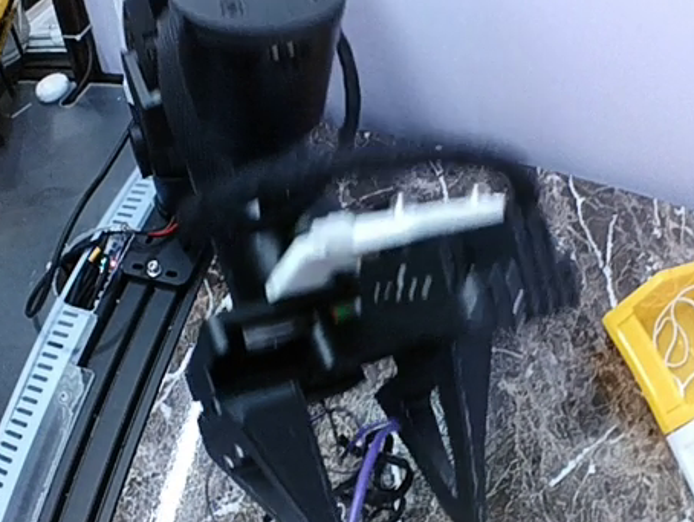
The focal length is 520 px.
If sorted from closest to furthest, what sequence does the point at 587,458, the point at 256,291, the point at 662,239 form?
the point at 256,291 < the point at 587,458 < the point at 662,239

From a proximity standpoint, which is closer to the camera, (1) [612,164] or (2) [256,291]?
(2) [256,291]

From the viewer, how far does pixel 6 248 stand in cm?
46.5

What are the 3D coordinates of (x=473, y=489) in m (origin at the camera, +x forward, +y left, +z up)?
(0.175, -0.046, -0.082)

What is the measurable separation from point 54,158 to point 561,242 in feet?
1.900

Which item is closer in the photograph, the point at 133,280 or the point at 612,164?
the point at 133,280

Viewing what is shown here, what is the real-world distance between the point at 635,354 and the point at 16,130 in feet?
2.448

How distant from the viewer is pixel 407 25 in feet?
1.748

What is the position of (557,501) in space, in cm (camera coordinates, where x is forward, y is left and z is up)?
(35.4, -16.4, -18.3)

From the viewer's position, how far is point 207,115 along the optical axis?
0.170m

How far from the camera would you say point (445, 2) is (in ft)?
1.651

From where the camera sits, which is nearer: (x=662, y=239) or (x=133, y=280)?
(x=133, y=280)

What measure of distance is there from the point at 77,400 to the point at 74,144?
1.095 ft

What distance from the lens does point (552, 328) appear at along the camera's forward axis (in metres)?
0.450

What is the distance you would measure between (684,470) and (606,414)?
3.41 inches

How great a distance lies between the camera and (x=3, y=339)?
404 millimetres

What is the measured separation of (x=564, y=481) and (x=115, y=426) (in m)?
0.358

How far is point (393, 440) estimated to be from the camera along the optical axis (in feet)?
1.237

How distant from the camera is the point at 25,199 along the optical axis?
50.6 cm

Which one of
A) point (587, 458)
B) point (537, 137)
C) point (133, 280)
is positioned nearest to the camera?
point (587, 458)

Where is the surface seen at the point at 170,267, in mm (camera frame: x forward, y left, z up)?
(457, 160, -4)

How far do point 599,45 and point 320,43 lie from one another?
47.8 cm

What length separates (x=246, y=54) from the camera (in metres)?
0.144
